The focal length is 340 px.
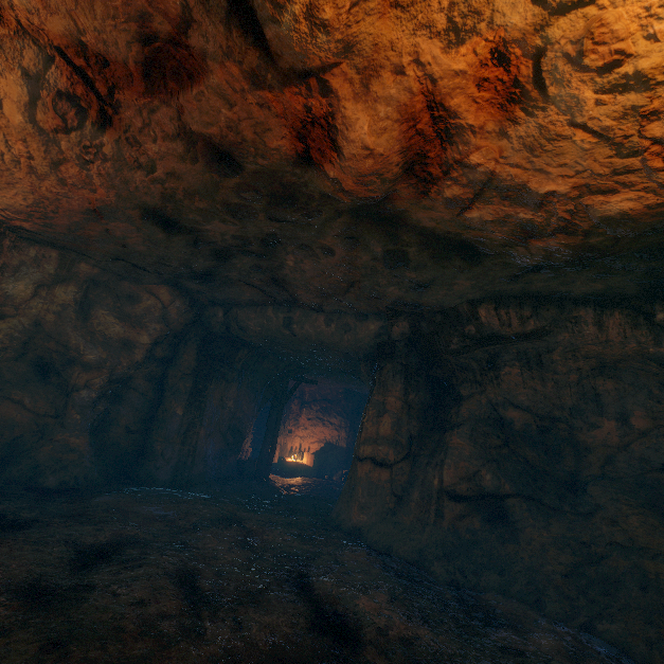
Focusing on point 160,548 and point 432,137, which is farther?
point 160,548

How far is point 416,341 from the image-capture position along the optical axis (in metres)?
8.31

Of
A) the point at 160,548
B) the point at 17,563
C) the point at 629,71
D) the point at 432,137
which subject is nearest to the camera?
the point at 629,71

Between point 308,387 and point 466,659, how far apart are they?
14.5 metres

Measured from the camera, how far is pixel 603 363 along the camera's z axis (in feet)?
21.5

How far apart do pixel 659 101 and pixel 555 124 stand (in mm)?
623

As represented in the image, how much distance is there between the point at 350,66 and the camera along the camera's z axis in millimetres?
2724

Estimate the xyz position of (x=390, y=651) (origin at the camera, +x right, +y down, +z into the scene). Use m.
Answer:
(0.60, 3.28, 3.47)

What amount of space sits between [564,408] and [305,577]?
233 inches

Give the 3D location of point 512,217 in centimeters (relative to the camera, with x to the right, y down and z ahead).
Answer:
(209, -133, 393)

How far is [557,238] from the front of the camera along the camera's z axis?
12.8 feet

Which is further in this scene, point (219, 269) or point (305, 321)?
point (305, 321)

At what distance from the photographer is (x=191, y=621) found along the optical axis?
3.26 meters

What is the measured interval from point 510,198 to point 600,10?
174cm

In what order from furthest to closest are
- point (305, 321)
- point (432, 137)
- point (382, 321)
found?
point (305, 321) → point (382, 321) → point (432, 137)

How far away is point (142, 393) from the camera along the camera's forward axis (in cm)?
991

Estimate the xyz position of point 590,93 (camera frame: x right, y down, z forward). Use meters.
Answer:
(1.85, -1.71, 2.42)

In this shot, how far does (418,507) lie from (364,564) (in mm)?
1857

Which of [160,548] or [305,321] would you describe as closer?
[160,548]

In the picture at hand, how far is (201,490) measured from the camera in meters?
9.17

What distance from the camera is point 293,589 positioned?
14.7 feet

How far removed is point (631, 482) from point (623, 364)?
2.17 metres

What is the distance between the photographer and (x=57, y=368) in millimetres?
8235
